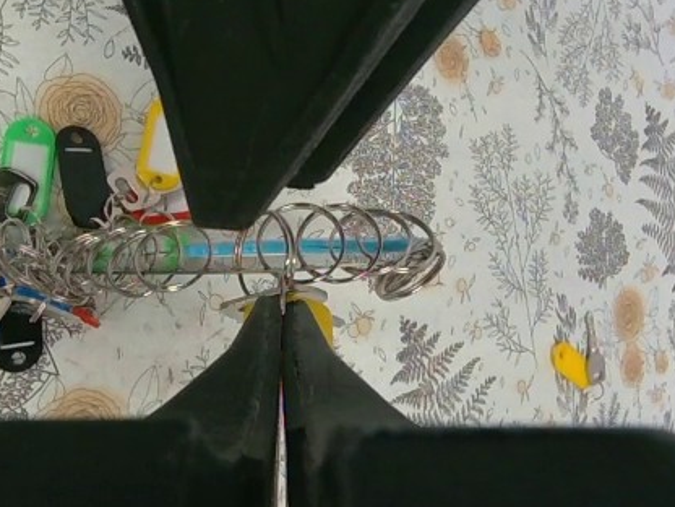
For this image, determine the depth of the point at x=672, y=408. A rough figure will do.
21 in.
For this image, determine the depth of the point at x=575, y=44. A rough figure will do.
19 in.
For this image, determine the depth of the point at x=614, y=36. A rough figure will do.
20 in.
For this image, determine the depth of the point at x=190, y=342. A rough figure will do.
12 in.
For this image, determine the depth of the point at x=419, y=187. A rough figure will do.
16 in.
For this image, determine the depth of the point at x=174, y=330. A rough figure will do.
12 in.
